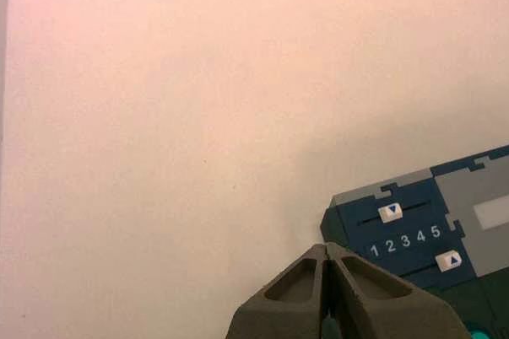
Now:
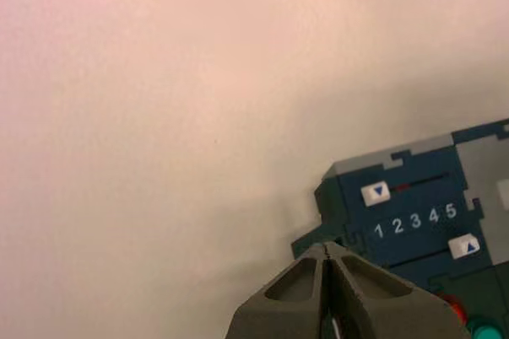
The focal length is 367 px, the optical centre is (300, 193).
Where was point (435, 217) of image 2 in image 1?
[423, 238]
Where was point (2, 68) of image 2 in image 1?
[62, 137]
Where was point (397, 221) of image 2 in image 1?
[390, 242]
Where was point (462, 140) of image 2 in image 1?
[439, 173]
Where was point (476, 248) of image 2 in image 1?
[459, 261]
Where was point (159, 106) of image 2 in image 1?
[187, 161]
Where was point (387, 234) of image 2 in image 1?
[381, 253]
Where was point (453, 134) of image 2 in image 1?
[432, 168]
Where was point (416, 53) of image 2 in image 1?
[401, 108]
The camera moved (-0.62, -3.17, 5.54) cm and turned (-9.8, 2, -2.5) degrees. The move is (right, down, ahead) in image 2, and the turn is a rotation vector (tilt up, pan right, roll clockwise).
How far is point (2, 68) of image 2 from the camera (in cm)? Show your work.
Match in image 1: (62, 137)
Lens distortion: too large to triangulate
Depth by eye ≈ 36.2 cm
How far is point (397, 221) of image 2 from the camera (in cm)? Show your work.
Match in image 1: (390, 242)
Lens distortion: small
Without the rotation = (390, 242) rotated by (9.8, -2, 2.5) degrees = (375, 182)
Shift in y = 182 − 221 = -39 px
Pixels from centre = 182 − 193 = -11 px
Depth = (focal length × move down − pixels from centre × move ahead) ÷ shift = (367 × (-3.17) − (-11) × 5.54) ÷ (-39) = (-1163.39 − (-60.94)) ÷ (-39) = -1102.45 ÷ (-39) = 28.3 cm
